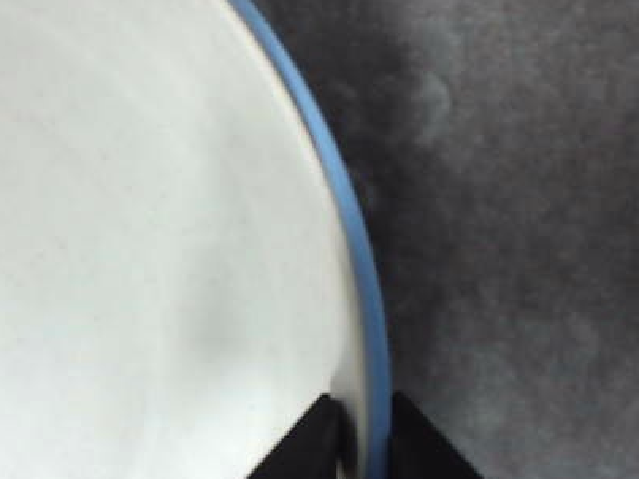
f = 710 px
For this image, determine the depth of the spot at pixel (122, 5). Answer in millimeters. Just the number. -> 129
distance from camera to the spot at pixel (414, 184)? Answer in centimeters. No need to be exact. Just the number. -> 13
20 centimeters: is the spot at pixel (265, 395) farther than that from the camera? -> no
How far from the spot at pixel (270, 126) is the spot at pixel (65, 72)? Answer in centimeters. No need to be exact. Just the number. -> 5
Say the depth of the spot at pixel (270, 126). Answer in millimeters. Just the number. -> 124
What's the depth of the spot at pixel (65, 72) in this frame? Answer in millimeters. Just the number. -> 142
